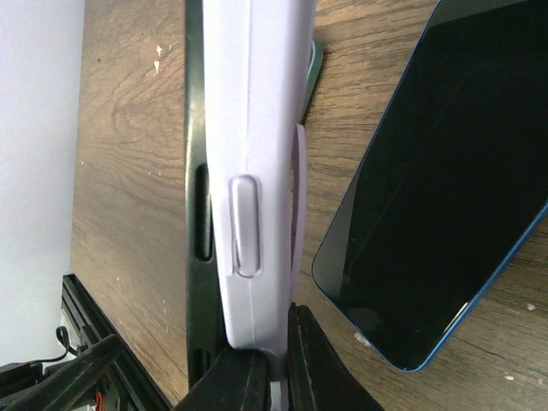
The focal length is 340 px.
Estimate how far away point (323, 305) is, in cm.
18.3
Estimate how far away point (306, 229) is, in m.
0.192
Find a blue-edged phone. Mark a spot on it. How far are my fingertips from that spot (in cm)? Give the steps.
Where the fingertips would meet: at (277, 326), depth: about 9.5 cm
Blue-edged phone: at (446, 196), depth: about 12.9 cm
Forward = object depth - fingertip depth = 12.9 - 9.5 = 3.4 cm
Right of the fingertips: about 6.6 cm
Down from the fingertips: about -3.8 cm
Total distance = sqrt(forward^2 + right^2 + down^2) = sqrt(3.4^2 + 6.6^2 + (-3.8)^2) = 8.3 cm
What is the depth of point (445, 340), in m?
0.128
